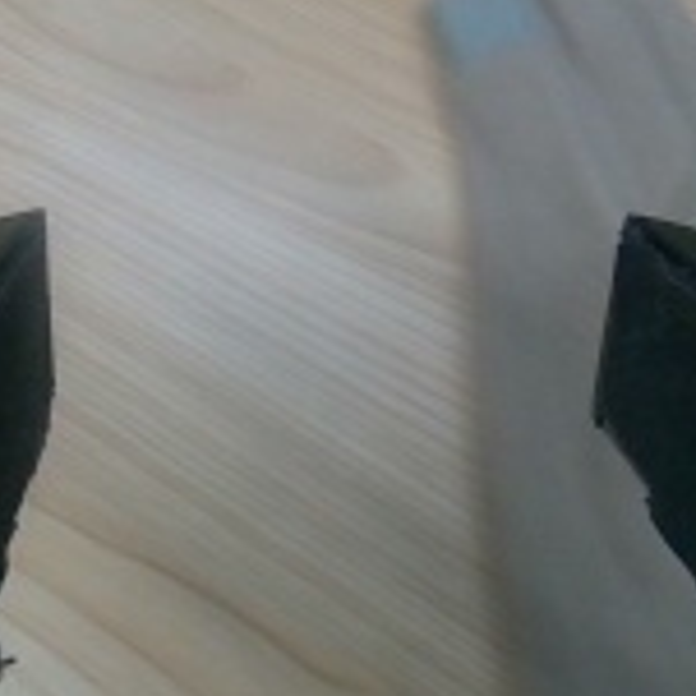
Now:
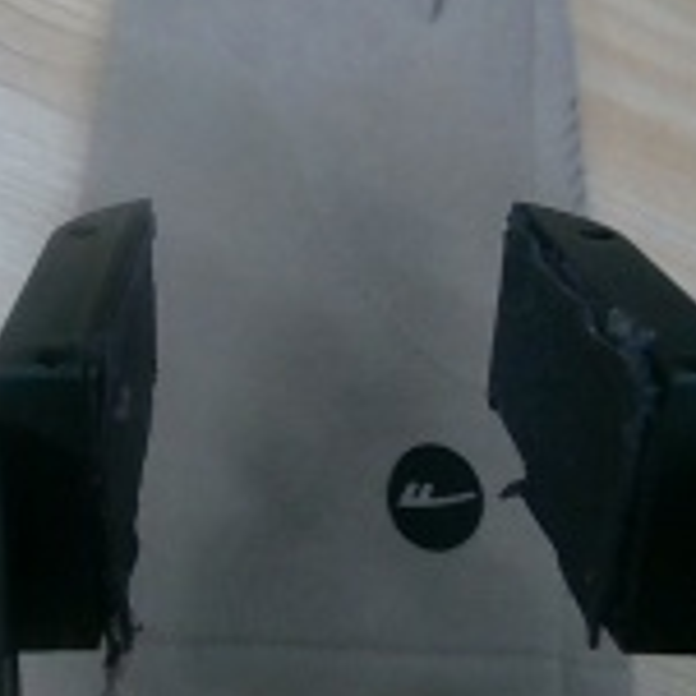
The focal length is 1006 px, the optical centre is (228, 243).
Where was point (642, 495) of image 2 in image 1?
on the gripper
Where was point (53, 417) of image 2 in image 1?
on the gripper
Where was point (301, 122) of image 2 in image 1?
out of view
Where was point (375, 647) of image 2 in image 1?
out of view
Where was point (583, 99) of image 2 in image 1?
out of view
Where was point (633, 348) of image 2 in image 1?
on the gripper
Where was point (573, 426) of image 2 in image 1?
on the gripper
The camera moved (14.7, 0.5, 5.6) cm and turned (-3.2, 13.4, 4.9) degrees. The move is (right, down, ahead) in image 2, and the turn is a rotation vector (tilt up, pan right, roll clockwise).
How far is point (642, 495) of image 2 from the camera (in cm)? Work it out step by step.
In image 1: it moves with the camera, so can't triangulate
Estimated depth ~ 7.5 cm
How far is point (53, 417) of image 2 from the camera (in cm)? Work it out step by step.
In image 1: it moves with the camera, so can't triangulate
Estimated depth ~ 7.3 cm
